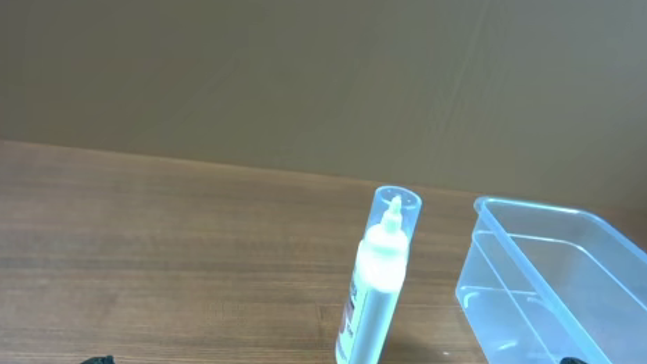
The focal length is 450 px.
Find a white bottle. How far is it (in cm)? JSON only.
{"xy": [382, 254], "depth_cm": 27.5}
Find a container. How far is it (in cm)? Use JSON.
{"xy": [536, 279], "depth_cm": 29.4}
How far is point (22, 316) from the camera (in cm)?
30.9
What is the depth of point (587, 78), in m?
0.603
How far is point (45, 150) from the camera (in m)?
0.525
